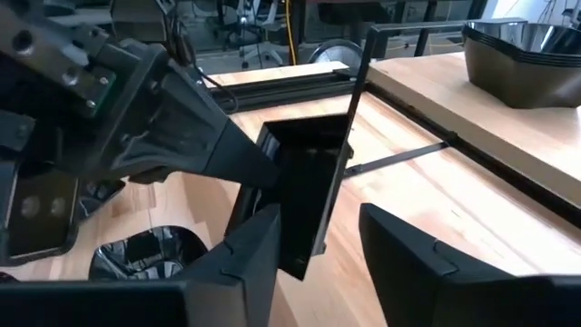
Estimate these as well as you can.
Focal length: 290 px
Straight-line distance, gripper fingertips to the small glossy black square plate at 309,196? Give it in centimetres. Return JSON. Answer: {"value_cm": 1.8}
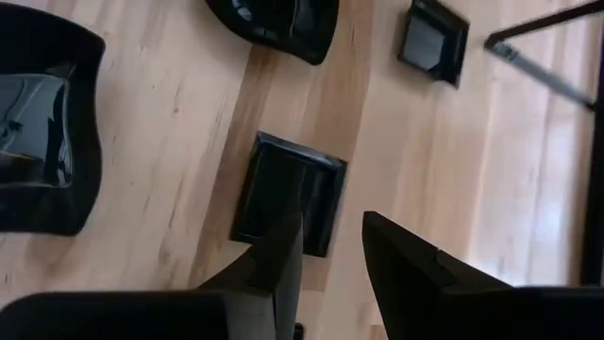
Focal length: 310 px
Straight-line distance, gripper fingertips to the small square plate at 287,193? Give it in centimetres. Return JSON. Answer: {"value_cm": 8.6}
